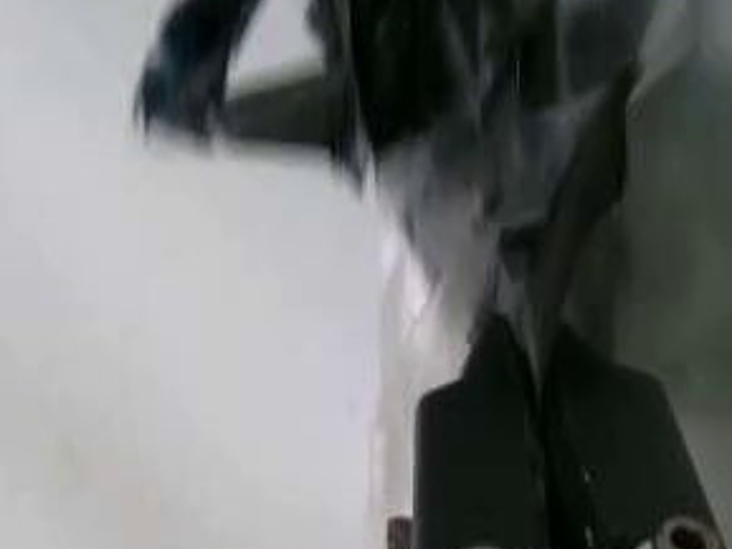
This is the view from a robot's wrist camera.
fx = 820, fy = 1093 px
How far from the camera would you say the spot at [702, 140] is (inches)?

5.9

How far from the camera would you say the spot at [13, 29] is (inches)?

11.2

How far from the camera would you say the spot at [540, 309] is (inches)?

4.8

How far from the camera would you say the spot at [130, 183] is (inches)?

11.4

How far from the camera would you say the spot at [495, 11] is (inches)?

5.1

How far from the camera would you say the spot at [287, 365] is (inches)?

11.4

